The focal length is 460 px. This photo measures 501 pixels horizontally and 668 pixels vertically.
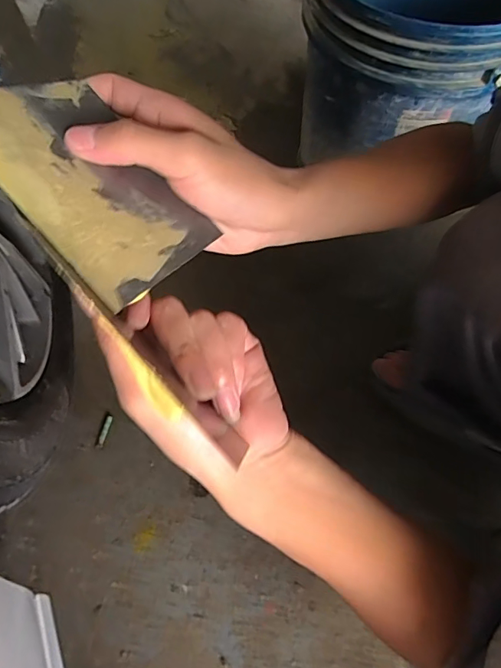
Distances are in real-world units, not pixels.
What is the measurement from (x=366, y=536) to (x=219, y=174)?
0.22 m

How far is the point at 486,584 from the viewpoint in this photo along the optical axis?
0.29 m

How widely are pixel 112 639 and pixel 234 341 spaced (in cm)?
51.2

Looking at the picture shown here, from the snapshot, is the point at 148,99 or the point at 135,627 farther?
the point at 135,627

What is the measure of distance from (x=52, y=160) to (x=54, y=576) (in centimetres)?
56.4

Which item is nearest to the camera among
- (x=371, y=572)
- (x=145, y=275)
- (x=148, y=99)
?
(x=145, y=275)

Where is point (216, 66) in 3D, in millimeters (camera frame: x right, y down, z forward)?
(-77, -605, 980)

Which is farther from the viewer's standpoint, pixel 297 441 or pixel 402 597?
pixel 402 597

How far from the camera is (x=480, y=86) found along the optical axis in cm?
52.5

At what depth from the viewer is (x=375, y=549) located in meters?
0.29

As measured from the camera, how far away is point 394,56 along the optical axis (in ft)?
1.65

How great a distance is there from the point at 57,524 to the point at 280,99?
2.877 ft

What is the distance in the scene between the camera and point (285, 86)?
972mm

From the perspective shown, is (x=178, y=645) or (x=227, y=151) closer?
(x=227, y=151)

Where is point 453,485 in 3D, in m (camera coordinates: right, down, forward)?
(0.265, 0.193, 0.640)

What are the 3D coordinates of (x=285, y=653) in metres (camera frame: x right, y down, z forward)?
(0.039, 0.364, 0.585)

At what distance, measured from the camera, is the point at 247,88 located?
96.6cm

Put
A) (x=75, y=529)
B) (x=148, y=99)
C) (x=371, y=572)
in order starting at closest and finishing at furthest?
(x=148, y=99) < (x=371, y=572) < (x=75, y=529)

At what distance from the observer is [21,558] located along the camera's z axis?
0.61 metres

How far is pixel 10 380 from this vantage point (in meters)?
0.46

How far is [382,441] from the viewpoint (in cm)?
67.3

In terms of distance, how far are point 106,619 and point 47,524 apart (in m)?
0.14

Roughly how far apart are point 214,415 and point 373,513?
0.396ft
